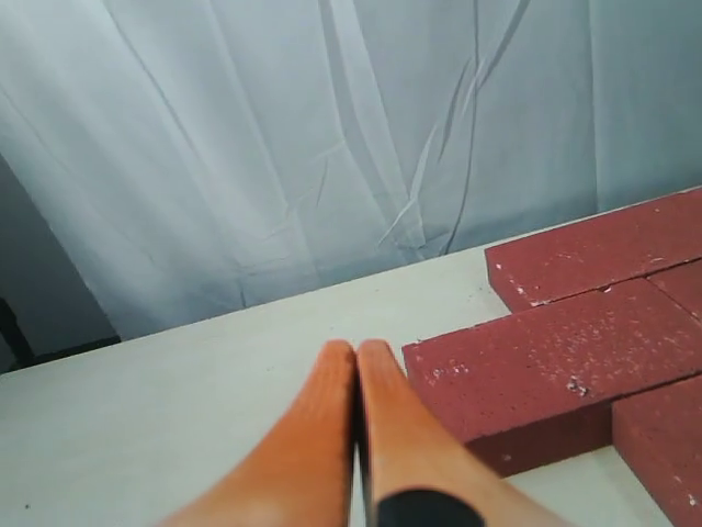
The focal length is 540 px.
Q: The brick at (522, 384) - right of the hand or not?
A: yep
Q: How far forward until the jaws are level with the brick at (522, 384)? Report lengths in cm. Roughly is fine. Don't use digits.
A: twenty-six centimetres
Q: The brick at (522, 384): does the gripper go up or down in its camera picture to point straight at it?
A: down
